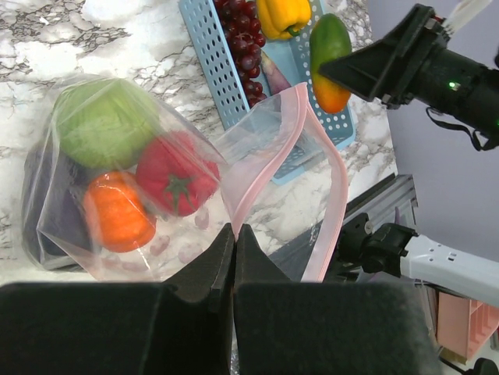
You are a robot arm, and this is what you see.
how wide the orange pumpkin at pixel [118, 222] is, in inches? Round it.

2 inches

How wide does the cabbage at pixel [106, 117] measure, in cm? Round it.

It measures about 9 centimeters.

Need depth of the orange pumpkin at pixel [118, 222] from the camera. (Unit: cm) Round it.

Looks like 28 centimeters.

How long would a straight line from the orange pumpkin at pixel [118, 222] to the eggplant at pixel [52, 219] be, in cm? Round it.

Looks like 7 centimeters.

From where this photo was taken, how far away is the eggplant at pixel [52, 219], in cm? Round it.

It's 29 centimeters away.

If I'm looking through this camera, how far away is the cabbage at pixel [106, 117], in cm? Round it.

Its depth is about 27 centimeters.

